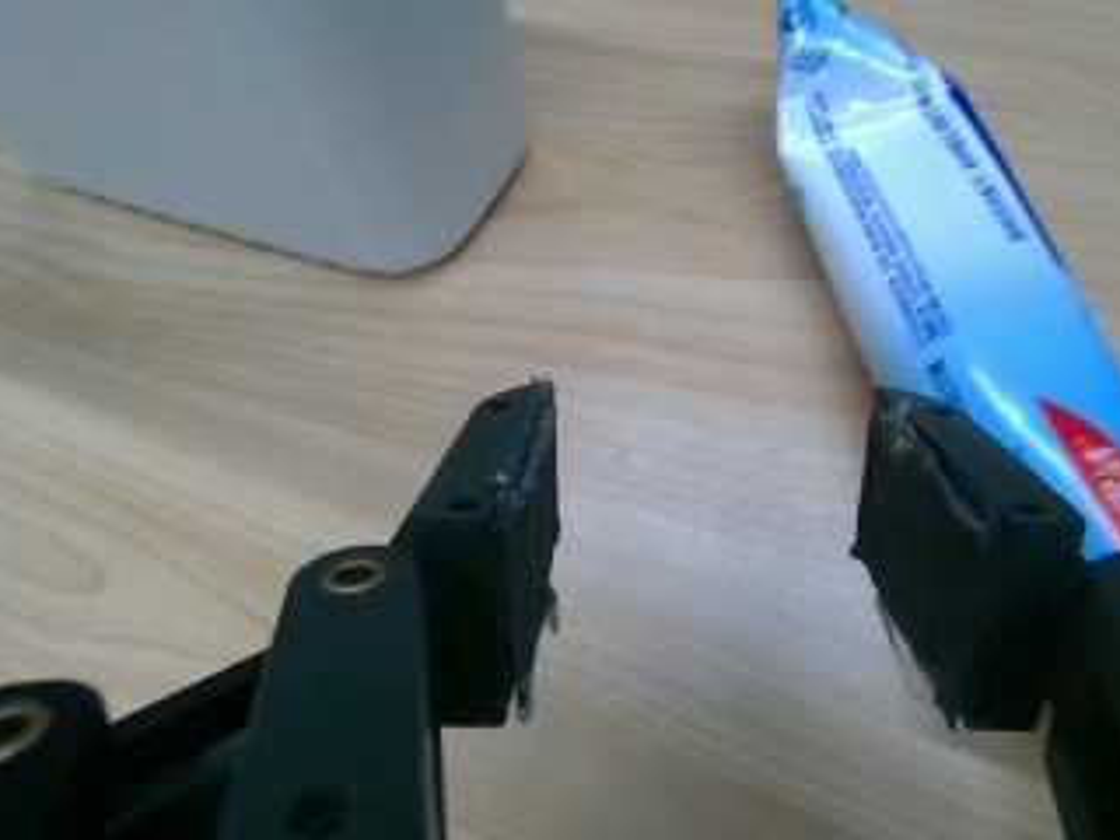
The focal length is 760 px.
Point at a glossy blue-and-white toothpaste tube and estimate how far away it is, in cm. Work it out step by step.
Location: (957, 292)
Edge pixels: (869, 368), (1059, 264)
Span in pixels = √((1059 − 869)² + (368 − 264)²) = 217 px
True span ≈ 4.1 cm
Distance from the camera = focal length × true span ÷ span in pixels = 760 × 4.1 ÷ 217 = 14.4 cm
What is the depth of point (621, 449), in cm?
16.8
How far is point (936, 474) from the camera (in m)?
0.08
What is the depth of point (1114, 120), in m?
0.22
